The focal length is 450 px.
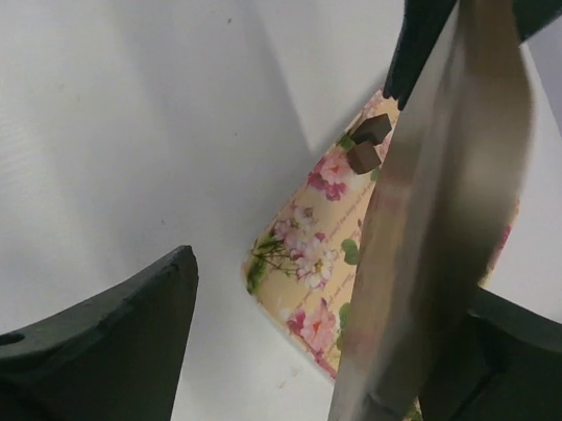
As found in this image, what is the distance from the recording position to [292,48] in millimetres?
369

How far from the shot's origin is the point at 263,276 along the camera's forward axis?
1.064 feet

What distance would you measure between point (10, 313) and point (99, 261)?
0.051 m

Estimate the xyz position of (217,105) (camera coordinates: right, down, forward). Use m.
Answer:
(-0.046, -0.076, 0.326)

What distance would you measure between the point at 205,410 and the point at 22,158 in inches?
7.40

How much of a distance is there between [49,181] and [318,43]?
9.53 inches

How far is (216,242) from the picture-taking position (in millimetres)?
312

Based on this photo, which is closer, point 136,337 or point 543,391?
point 543,391

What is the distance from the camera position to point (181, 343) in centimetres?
13.7

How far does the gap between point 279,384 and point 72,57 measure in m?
0.255

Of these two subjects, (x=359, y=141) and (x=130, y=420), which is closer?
(x=130, y=420)

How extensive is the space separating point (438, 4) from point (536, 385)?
0.104 meters

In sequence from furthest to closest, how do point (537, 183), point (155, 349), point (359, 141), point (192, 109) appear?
point (537, 183) > point (359, 141) > point (192, 109) > point (155, 349)

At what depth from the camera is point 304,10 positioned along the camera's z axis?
38.2 centimetres

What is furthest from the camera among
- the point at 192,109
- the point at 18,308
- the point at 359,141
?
the point at 359,141

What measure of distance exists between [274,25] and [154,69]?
114 mm

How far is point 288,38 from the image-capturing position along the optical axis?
36.8cm

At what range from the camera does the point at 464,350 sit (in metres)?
0.092

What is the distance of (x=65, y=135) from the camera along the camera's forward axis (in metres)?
0.269

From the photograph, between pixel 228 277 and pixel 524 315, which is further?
pixel 228 277

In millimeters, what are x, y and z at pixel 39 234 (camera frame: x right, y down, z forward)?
(-135, 14, 256)

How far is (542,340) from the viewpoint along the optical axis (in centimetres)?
7.2

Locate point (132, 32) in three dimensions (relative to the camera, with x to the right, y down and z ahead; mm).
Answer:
(-98, -118, 299)
